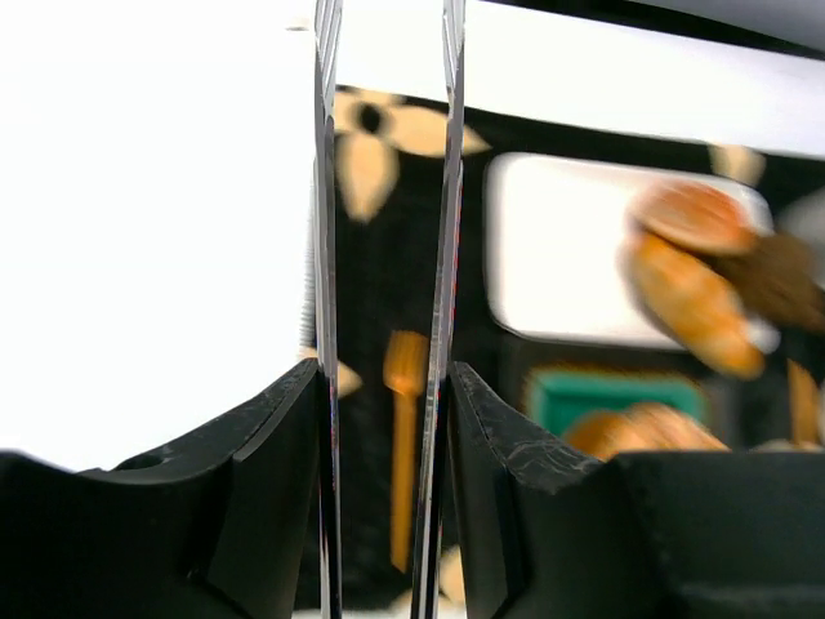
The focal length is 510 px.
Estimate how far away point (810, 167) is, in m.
0.491
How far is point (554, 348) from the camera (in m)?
0.406
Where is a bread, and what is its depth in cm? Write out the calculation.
Position in the image: (689, 213)
Edges: (683, 246), (709, 187)
Apparent size = sqrt((709 - 683)**2 + (246 - 187)**2) = 64 px
Physical size ~ 5.1 cm
Depth = focal length * physical size / apparent size = 510 * 5.1 / 64 = 40.6 cm
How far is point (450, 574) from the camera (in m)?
0.385
